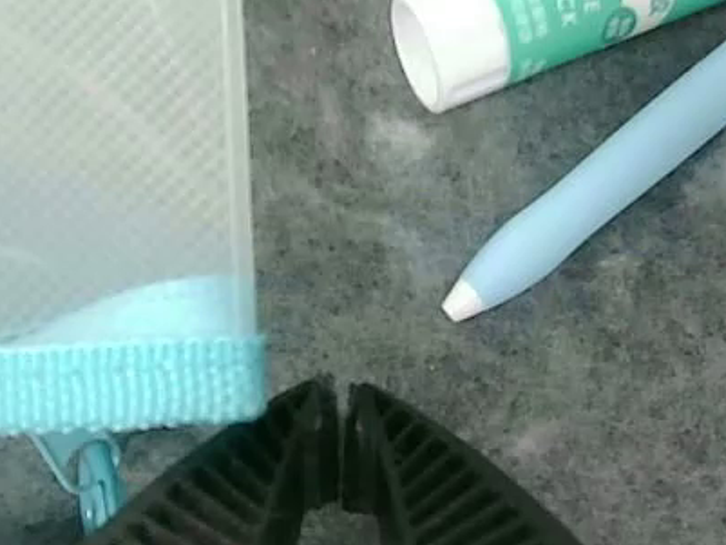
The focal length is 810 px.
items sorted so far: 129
Q1. What's the camera depth reading for the spot at pixel (x=415, y=118), in mm? Answer in JSON.
A1. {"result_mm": 143}

Q2. how far is it the spot at pixel (x=272, y=111) to the spot at pixel (x=415, y=118)
Answer in mm. Answer in JSON.
A2. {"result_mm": 25}

Q3. Judging from the image, how far is the spot at pixel (x=227, y=22) from the blue pen at (x=696, y=113), in mm? Answer in JSON.
A3. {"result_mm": 83}

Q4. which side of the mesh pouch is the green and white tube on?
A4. the right side

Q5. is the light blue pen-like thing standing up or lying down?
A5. it's lying down on the surface.

Q6. Range to the blue pen at (x=696, y=113), in mm? Answer in JSON.
A6. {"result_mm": 144}

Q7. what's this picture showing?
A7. a gripper over a mottled grey surface with a see-through mesh pouch with light blue trim, a green and white tube and a light blue pen-like object.

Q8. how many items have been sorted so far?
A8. 129 items have been sorted so far.

